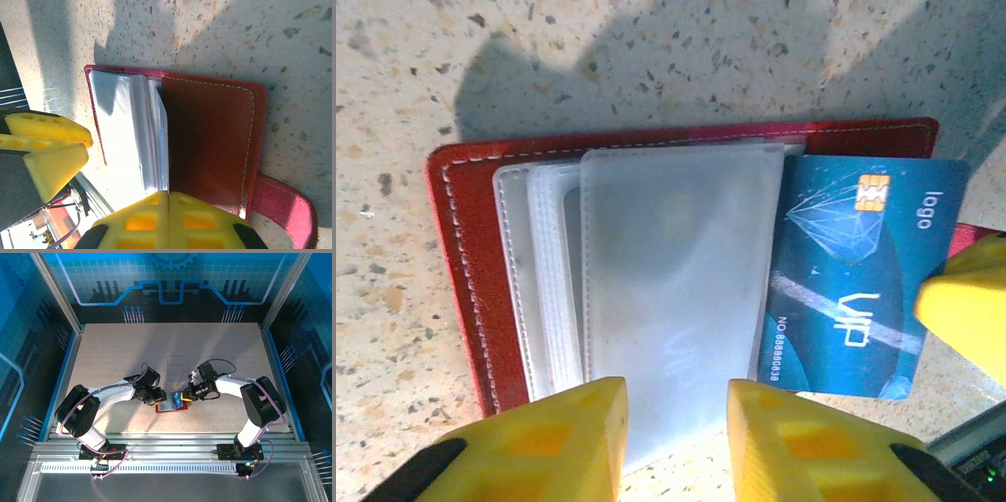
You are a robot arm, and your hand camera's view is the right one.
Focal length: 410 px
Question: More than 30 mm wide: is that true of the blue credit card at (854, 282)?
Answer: Yes.

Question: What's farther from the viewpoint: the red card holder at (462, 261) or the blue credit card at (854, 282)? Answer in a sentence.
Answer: Comparing the blue credit card at (854, 282) and the red card holder at (462, 261), the more distant object is the blue credit card.

